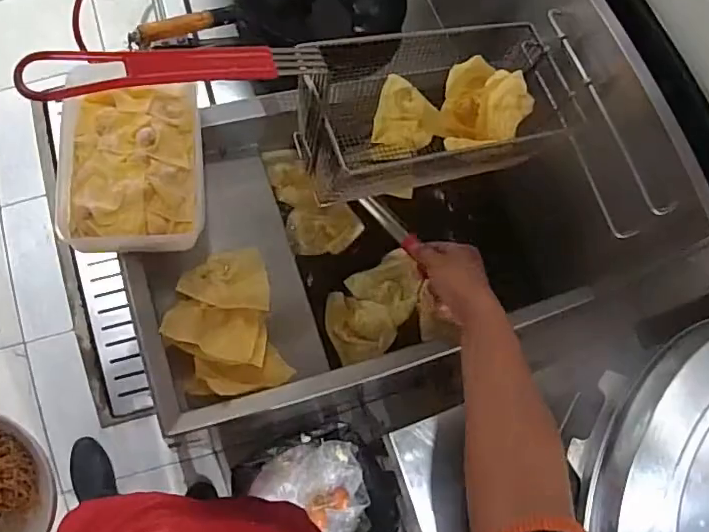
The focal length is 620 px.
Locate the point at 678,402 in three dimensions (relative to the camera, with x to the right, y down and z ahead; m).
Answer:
(0.393, 0.163, 0.650)

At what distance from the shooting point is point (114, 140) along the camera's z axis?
2.209 feet

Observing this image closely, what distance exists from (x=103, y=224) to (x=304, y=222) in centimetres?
31.1

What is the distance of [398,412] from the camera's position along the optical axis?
163.4cm

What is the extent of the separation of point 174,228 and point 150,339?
0.132 metres

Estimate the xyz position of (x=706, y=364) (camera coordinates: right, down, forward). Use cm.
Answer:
(44.6, 12.5, 67.3)

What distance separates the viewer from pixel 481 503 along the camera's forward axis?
0.503 metres

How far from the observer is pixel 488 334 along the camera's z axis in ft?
1.994

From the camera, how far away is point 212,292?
727 millimetres

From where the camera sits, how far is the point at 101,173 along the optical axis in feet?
2.172

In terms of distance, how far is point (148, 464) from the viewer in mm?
1441

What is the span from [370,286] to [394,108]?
10.04 inches

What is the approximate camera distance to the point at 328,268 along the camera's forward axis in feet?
2.843

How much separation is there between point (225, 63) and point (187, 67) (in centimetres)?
3.4

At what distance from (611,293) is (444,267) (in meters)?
0.316

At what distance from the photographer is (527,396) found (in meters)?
0.560

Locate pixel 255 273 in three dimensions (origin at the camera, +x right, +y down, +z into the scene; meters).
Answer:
(-0.125, 0.010, 0.776)

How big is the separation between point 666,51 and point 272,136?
23.15 inches
